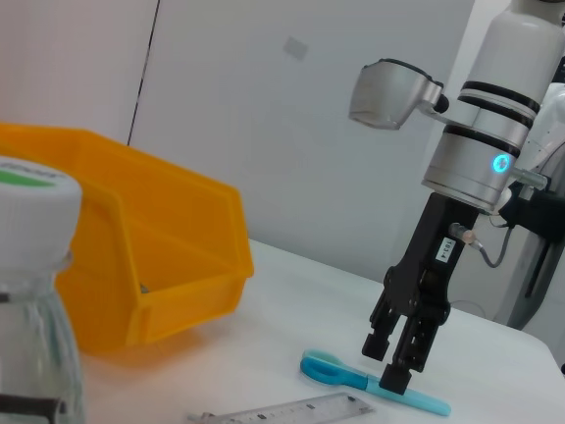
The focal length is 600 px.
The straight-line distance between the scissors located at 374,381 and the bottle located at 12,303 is 39 cm.
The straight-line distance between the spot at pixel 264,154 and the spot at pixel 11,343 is 71 cm.
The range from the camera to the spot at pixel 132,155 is 54 cm.
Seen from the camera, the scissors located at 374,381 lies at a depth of 48 cm.
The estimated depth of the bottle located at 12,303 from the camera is 13 cm.
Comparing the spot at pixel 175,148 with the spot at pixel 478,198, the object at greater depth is the spot at pixel 175,148.
